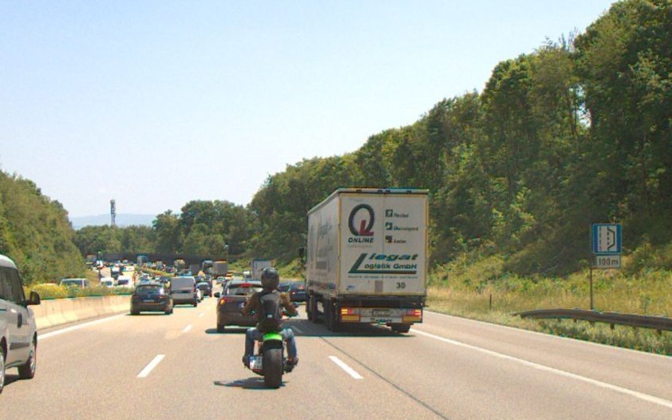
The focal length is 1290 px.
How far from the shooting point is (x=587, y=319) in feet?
128

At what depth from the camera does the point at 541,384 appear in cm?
1918

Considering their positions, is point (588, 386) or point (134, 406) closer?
point (134, 406)

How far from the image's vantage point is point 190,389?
17.5 m

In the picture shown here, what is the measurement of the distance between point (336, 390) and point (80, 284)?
4034cm

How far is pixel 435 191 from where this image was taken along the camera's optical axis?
36.3 metres

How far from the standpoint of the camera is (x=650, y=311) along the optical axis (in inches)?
1410

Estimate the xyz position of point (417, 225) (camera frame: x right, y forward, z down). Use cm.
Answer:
(226, 3616, 42)

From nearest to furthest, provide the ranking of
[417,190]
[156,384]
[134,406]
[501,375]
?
[134,406] → [156,384] → [501,375] → [417,190]

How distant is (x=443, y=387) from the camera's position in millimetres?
18566

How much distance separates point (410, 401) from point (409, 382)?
2.90m

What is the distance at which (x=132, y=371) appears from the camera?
2083cm

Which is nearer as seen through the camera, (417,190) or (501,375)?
(501,375)

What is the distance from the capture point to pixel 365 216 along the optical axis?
36.0 meters

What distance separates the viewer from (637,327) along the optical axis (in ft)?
109

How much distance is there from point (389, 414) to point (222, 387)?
12.9ft

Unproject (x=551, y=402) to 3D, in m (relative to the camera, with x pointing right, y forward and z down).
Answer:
(2.74, 16.42, 2.33)

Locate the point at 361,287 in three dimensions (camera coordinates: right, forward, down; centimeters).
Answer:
(69, 3596, 204)

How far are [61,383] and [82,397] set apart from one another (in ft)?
6.73

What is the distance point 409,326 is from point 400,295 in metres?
3.09

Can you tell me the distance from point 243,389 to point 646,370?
841cm

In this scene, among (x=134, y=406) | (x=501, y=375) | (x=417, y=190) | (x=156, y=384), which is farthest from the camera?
(x=417, y=190)

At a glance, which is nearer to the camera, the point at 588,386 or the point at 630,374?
the point at 588,386
